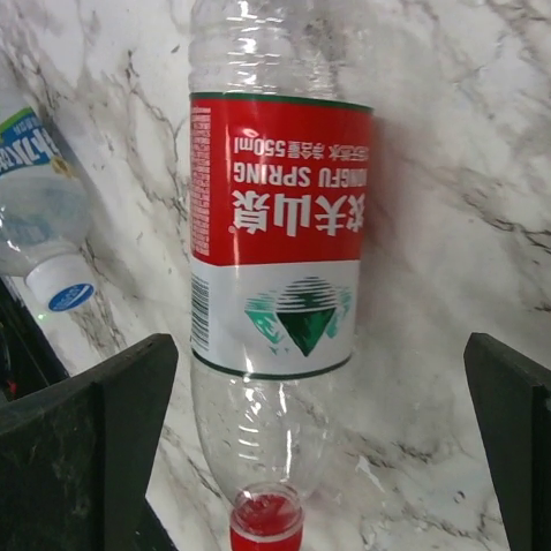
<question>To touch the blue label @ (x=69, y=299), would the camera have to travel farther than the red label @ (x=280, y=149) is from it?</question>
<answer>yes</answer>
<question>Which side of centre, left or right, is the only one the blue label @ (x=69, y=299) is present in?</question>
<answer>left</answer>
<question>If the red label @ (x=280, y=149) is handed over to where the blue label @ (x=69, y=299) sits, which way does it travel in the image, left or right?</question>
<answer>left</answer>
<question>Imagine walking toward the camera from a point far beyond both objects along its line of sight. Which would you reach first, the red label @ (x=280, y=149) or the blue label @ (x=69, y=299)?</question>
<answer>the blue label</answer>
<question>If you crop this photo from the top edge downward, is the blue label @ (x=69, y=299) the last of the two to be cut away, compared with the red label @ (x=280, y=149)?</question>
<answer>yes</answer>
